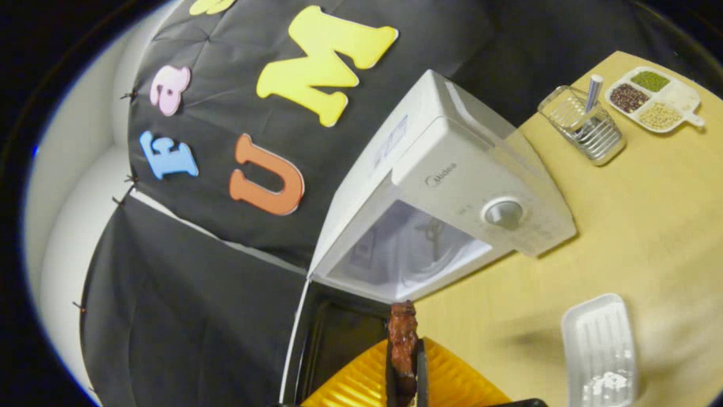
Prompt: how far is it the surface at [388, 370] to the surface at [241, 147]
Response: 33.7 inches.

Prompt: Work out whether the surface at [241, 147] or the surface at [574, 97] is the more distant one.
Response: The surface at [241, 147].

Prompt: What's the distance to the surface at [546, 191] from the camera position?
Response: 8.8 inches.

